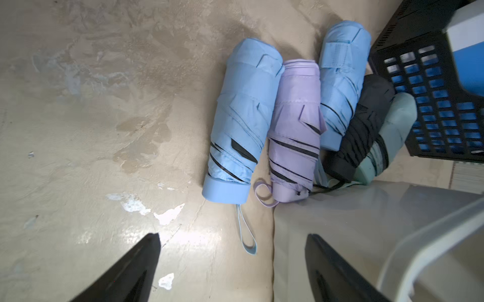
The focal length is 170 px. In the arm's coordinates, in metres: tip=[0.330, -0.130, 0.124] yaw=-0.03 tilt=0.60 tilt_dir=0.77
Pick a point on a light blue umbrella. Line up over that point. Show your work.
Light blue umbrella: at (241, 115)
Where the gripper would land: (194, 190)
Error right in the picture ≈ 0.036 m
Error up in the picture ≈ 0.075 m
Picture right, in the arm's axes = (cos(yaw), sin(yaw)) = (cos(-0.03), sin(-0.03)) = (1.000, -0.030)
Picture up, in the arm's axes = (-sin(yaw), cos(yaw)) = (0.030, 1.000)
Move = error right × picture right + error up × picture up = 0.036 × (1.000, -0.030) + 0.075 × (0.030, 1.000) = (0.038, 0.074) m
Target = tip + move = (0.330, -0.130) + (0.038, 0.074) = (0.368, -0.056) m
Length of the move = √(0.038² + 0.074²) = 0.083 m
Lined up before the move (within 0.02 m)? 0.083 ≥ 0.02, so no
